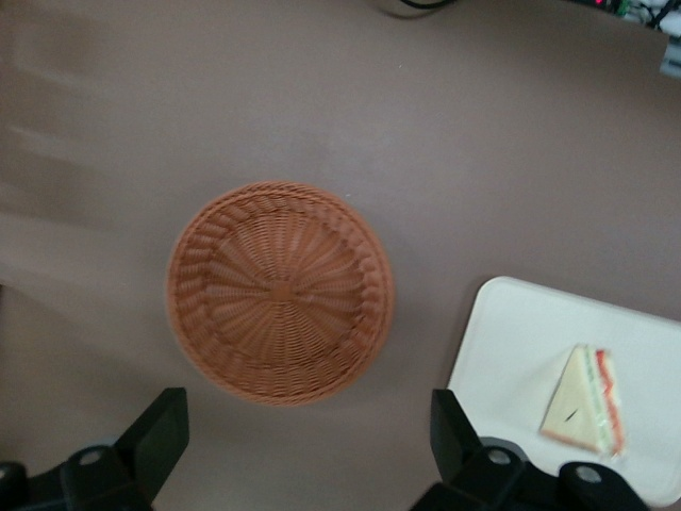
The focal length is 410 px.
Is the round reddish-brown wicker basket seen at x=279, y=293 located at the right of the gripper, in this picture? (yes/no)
No
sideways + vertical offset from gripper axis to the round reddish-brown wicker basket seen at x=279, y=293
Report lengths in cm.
left 7.4, down 5.9
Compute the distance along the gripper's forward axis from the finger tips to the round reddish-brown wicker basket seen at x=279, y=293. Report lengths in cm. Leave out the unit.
40.3
